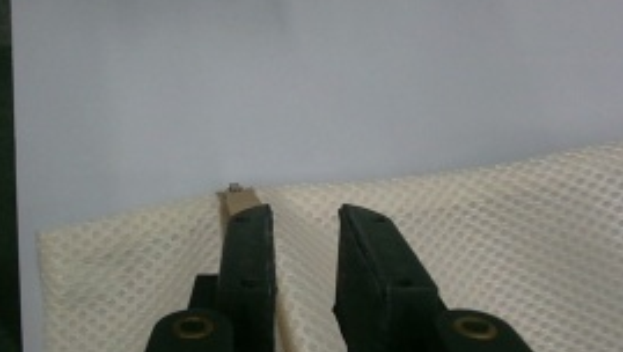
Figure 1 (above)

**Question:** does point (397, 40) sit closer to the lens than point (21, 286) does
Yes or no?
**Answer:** No.

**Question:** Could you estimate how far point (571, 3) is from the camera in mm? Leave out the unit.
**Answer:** 248

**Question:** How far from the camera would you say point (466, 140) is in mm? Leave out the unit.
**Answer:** 208

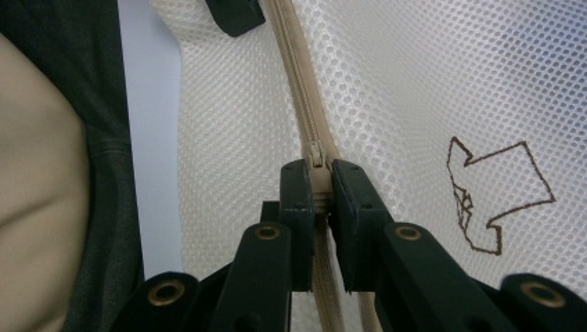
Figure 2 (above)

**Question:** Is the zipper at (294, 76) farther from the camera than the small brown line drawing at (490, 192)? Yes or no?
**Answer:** No.

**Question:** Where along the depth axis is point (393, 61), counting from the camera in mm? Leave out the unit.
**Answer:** 172

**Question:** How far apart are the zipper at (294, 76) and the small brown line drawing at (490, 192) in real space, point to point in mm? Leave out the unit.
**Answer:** 127

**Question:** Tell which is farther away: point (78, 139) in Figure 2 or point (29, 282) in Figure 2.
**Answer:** point (78, 139) in Figure 2

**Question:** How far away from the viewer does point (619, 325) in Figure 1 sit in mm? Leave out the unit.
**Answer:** 181

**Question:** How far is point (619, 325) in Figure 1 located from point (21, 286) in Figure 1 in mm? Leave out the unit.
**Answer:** 203

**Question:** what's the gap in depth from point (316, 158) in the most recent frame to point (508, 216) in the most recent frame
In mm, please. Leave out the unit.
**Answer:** 59

